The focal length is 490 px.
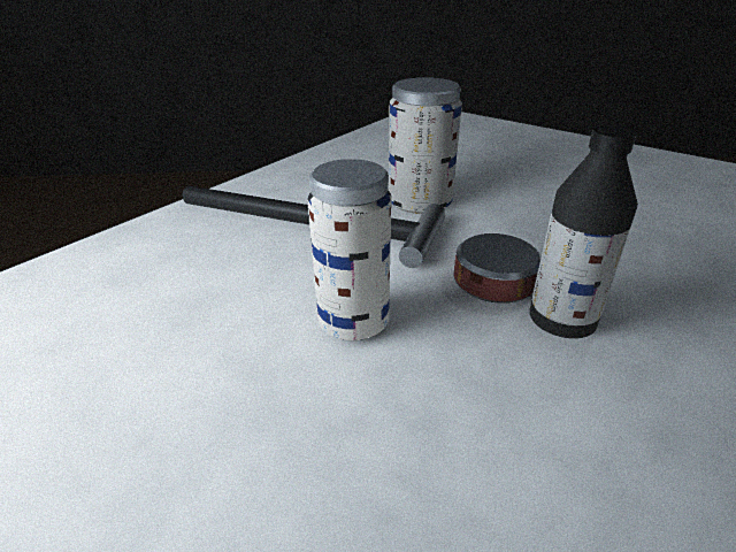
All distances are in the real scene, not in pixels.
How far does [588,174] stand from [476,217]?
259 millimetres

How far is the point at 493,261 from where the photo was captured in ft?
1.552

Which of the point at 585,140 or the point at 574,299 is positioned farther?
the point at 585,140

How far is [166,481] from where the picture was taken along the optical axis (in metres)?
0.320

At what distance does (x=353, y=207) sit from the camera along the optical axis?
35.7 cm

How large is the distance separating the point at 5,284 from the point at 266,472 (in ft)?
1.253

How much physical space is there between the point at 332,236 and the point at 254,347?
0.430 feet

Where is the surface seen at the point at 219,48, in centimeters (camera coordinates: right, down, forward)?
(-77.5, -118.3, 253.4)

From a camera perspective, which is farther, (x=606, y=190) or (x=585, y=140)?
(x=585, y=140)

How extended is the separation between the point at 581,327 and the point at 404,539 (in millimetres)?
242

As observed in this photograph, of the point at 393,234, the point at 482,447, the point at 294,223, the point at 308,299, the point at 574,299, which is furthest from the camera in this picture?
the point at 294,223

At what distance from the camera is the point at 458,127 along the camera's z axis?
590 millimetres

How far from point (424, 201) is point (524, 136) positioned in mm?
380

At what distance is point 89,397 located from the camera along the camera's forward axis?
0.380m

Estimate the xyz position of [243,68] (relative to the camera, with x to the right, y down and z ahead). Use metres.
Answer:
(-0.665, -1.106, 2.593)

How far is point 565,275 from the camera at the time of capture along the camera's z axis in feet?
1.320

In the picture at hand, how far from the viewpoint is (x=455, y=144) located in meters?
0.599

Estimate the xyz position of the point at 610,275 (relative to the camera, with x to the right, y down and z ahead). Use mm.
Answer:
(199, 0, 400)

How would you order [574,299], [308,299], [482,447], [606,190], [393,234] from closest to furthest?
[482,447], [606,190], [574,299], [308,299], [393,234]

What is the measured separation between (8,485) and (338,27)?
8.559ft

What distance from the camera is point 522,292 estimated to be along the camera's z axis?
468mm

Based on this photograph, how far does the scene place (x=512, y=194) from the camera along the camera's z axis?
68.1 cm

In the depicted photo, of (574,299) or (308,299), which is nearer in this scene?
(574,299)
